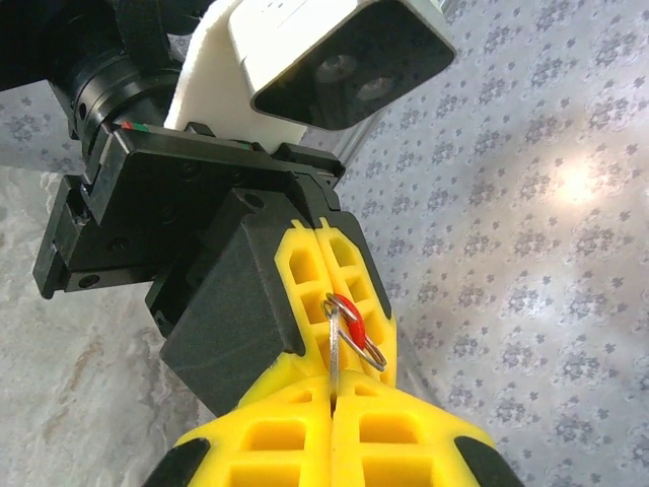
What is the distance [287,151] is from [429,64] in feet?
0.195

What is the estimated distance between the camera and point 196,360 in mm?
117

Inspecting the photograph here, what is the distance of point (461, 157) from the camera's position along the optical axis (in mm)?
707

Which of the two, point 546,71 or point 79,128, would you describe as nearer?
point 79,128

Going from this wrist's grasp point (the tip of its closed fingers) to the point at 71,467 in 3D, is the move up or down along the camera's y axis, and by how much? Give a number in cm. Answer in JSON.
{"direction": "down", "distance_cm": 17.4}

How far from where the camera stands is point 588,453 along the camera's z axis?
20.78 inches

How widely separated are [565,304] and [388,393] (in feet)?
1.941

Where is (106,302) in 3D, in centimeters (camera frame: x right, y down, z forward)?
(-28.1, 7.5, 50.4)

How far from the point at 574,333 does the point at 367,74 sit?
58.6cm

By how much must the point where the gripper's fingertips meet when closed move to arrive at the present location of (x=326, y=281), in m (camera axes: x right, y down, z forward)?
(-0.001, -0.025, 0.018)

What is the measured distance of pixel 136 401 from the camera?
0.437 m

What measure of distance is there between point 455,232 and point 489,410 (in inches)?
11.77

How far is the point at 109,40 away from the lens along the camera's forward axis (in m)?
0.153

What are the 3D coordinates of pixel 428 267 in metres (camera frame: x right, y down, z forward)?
(0.193, 0.044, 0.744)

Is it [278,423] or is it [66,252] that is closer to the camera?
[278,423]

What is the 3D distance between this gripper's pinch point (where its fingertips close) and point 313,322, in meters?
0.019

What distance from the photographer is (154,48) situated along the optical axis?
0.144 meters

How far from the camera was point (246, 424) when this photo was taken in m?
0.070

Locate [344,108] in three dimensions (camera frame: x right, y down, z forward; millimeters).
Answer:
(5, -40, 118)

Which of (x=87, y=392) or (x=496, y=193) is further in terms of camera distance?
(x=496, y=193)

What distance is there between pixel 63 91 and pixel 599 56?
66.3cm

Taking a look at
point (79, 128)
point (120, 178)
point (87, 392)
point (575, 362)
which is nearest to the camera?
point (120, 178)

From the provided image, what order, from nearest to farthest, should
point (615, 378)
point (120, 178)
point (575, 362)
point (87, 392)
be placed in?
point (120, 178), point (87, 392), point (615, 378), point (575, 362)

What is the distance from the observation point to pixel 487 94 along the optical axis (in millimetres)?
677

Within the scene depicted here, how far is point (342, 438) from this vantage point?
63 millimetres

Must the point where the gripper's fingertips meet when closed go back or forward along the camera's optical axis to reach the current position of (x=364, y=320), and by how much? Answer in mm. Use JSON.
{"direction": "forward", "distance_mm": 28}

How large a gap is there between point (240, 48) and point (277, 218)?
0.149 ft
